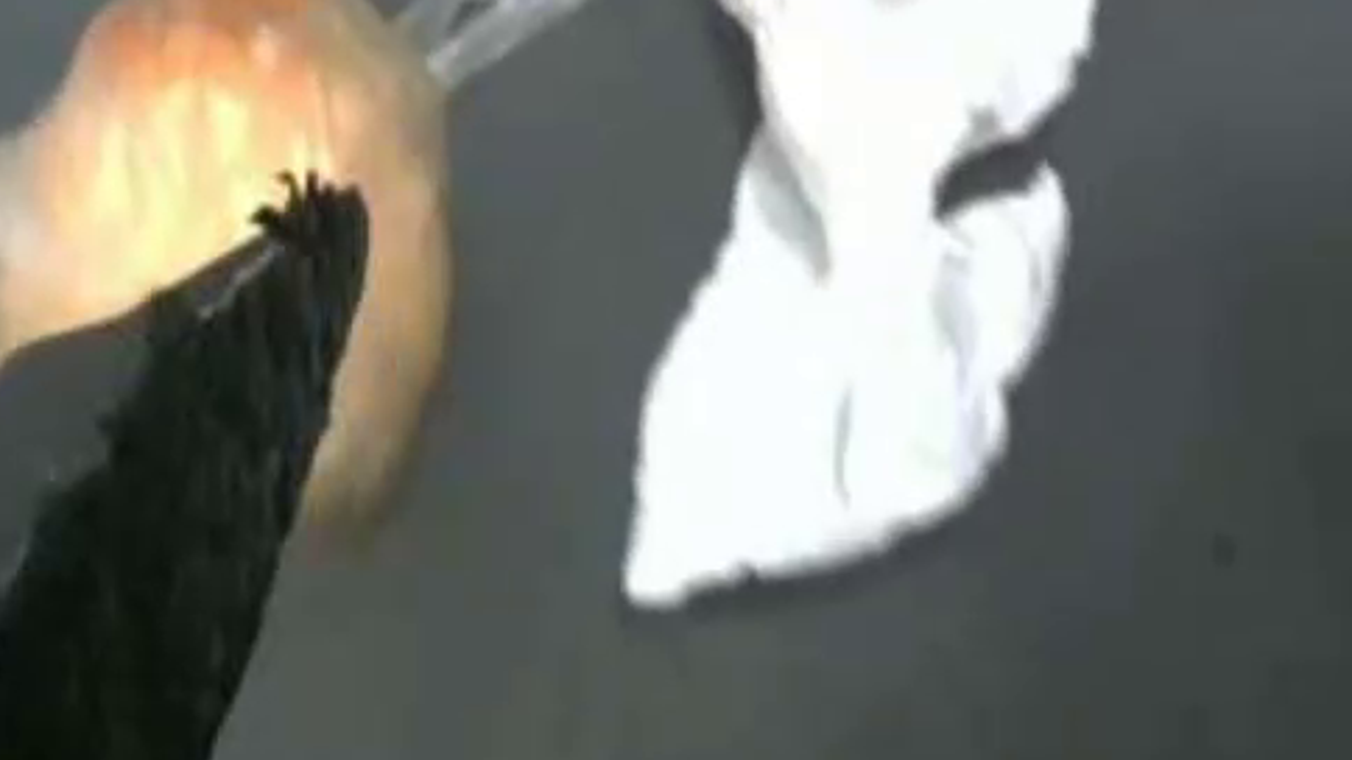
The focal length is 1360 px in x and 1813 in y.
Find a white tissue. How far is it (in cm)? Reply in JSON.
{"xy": [825, 406], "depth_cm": 23.4}
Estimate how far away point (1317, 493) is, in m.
0.234
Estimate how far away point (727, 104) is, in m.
0.306
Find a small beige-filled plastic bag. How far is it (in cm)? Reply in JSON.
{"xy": [250, 71], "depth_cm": 22.1}
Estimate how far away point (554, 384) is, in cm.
24.9
